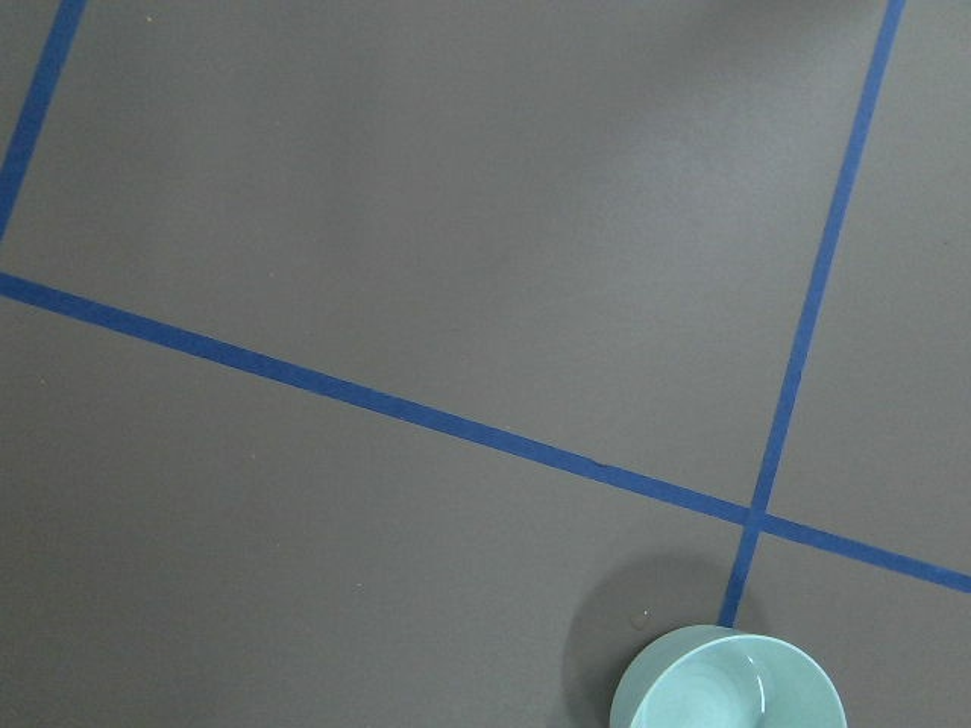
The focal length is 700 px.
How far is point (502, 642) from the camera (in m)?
0.36
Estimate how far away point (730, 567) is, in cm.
38.4
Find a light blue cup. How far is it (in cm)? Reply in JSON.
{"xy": [706, 675], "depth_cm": 37.7}
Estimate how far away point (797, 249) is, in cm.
39.0
